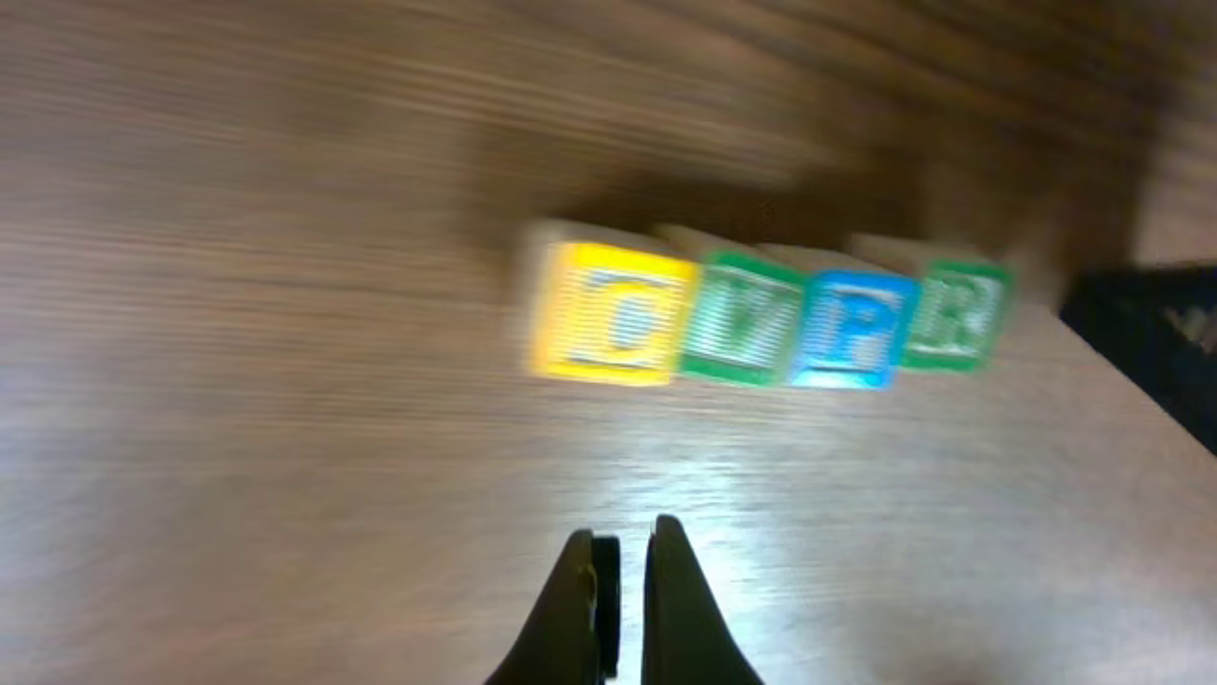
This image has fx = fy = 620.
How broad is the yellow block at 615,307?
about 3.0 cm
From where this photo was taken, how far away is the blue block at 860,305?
about 14.2 cm
